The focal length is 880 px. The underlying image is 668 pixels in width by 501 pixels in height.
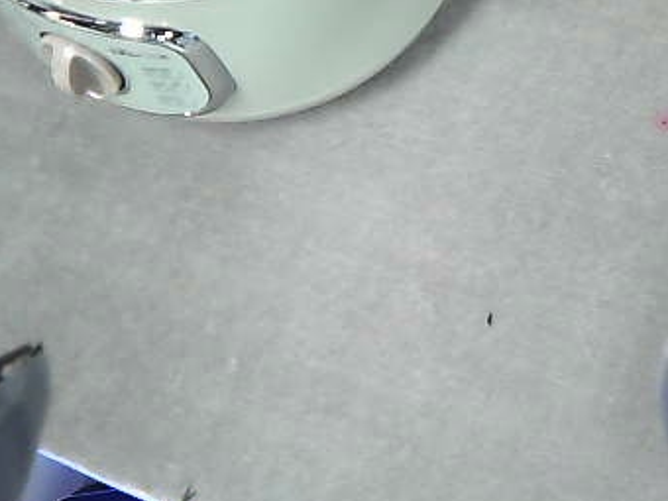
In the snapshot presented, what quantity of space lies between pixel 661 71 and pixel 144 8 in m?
0.260

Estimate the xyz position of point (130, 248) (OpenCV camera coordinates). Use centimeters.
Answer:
(-10.5, -0.1, 46.4)

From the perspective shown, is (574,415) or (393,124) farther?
(393,124)

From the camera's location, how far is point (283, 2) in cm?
35.6

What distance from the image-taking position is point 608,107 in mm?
443

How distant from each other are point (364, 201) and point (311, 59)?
8.5cm

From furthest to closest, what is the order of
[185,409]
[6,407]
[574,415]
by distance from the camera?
1. [185,409]
2. [574,415]
3. [6,407]

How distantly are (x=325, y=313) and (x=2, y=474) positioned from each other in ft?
1.064

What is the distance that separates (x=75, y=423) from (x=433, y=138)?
0.227 metres

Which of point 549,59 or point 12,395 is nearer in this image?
point 12,395

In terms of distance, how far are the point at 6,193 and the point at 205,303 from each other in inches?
5.09

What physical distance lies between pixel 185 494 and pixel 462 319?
0.154 metres

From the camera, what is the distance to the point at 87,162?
482 mm

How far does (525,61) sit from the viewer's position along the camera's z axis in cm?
45.7

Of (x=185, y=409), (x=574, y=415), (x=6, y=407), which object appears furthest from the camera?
(x=185, y=409)

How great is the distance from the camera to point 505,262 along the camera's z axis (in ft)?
1.413

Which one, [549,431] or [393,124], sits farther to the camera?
[393,124]

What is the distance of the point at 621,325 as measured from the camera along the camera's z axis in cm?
41.4

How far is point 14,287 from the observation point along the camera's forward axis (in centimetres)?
46.8

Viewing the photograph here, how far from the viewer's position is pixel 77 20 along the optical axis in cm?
36.4

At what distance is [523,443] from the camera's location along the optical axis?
1.336ft

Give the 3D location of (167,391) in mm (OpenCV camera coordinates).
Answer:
(-81, 69, 441)

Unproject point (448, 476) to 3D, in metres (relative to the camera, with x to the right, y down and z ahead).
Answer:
(0.053, 0.103, 0.409)
